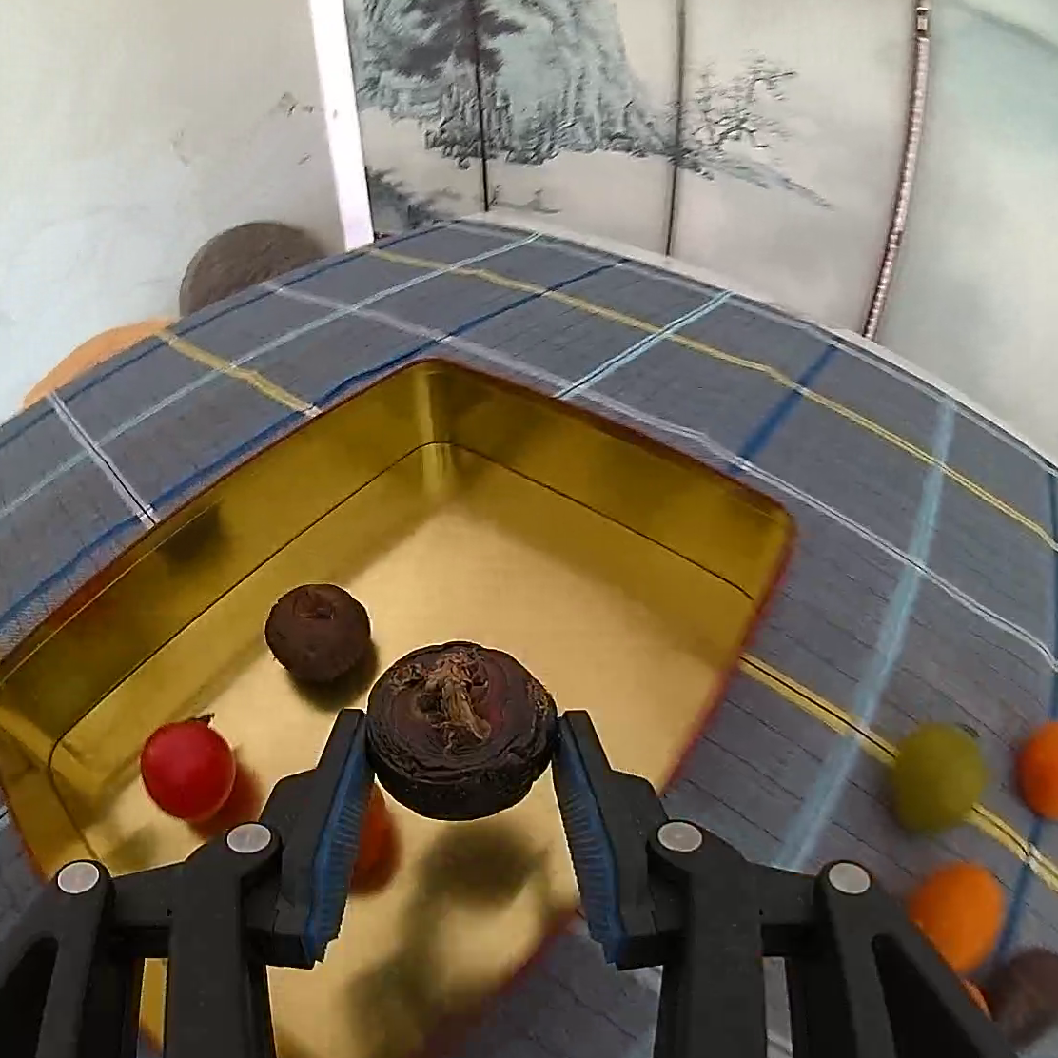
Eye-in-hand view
If the dark brown fruit located at column 458, row 718 were picked up and set down at the yellow-green fruit located at column 939, row 770, which way would it have moved across the image: left or right? Return JSON.
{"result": "right"}
Which way, left or right, should the yellow-green fruit located at column 939, row 770 be dragged across the image to reach the gold tin tray located at column 468, row 503? Return JSON.
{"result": "left"}
Is the dark brown fruit located at column 458, row 718 too wide to be grasped by fingers that can open only to 7.8 centimeters? Return JSON.
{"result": false}
As seen in the frame, should the gold tin tray located at column 468, row 503 be carried up or down to reach the dark brown fruit located at column 458, row 718? Return JSON.
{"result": "down"}
The gold tin tray located at column 468, row 503 is fixed in place. Closer to the camera or farther from it: which way does the dark brown fruit located at column 458, row 718 have to go to reach it? Return JSON.
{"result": "farther"}
